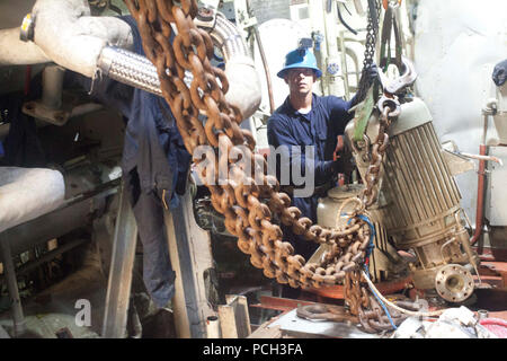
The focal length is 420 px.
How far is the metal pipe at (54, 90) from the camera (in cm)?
154.9
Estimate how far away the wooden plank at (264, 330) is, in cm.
159.2
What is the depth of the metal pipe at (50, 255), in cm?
197.9
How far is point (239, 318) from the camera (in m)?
1.61
